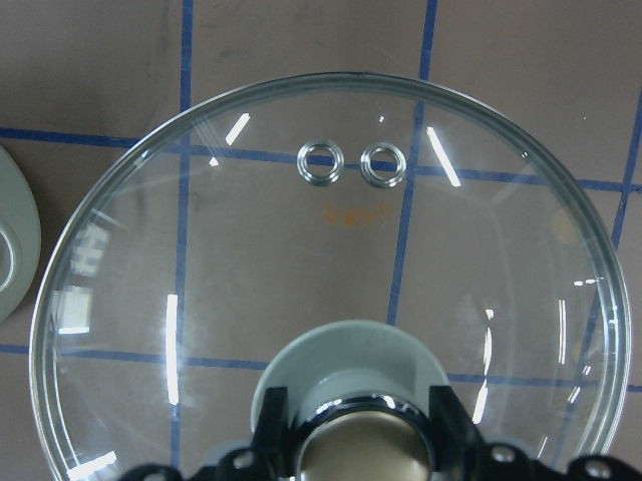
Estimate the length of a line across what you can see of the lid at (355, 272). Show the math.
Real size: about 24.5 cm
Opposite edges: (44, 281), (617, 265)
Size in pixels = sqrt((617 - 44)^2 + (281 - 265)^2) = 573 px
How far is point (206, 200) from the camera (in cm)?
43.6
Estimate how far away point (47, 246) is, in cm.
49.3
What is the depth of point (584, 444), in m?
0.21
